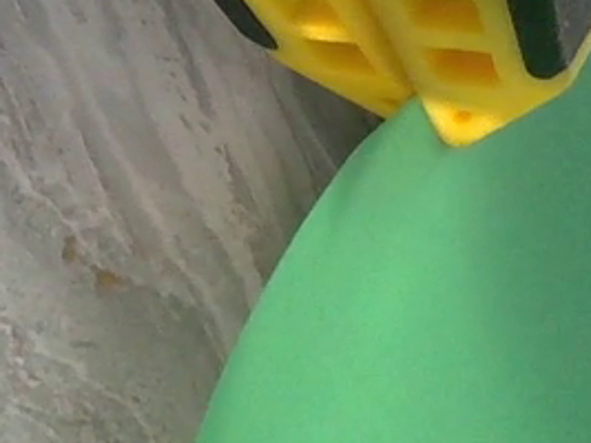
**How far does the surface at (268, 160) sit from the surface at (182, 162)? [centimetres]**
1.8

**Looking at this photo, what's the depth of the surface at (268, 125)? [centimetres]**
17.1

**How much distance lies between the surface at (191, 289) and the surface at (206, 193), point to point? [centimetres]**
1.9

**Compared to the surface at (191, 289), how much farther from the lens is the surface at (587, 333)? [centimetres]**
2.3

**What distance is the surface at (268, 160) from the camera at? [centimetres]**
16.8

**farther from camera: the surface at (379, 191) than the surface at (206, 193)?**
No

